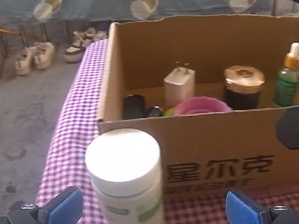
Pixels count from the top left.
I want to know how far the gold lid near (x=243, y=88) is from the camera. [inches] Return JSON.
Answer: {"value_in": 14.2}
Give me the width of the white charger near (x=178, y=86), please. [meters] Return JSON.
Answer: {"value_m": 0.041}
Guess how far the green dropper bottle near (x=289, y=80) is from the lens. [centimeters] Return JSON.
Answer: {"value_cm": 35.0}
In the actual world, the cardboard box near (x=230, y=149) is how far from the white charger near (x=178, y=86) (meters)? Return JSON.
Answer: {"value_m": 0.147}
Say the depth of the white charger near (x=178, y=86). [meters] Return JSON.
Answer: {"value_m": 0.358}
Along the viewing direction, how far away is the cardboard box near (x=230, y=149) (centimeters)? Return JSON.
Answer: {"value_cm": 23.2}
